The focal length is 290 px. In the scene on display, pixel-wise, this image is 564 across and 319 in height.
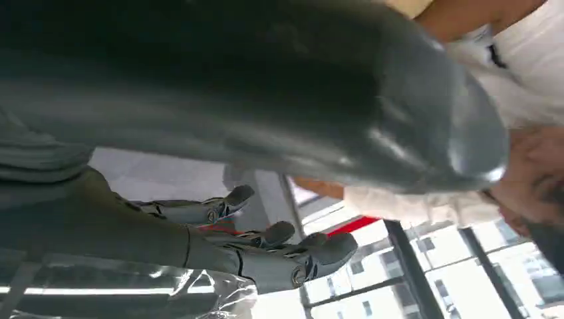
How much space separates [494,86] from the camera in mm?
557

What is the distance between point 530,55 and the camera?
0.485 metres

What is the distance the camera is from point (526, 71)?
50.4cm

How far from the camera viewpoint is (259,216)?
1.157 metres

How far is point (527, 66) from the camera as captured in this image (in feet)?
1.629
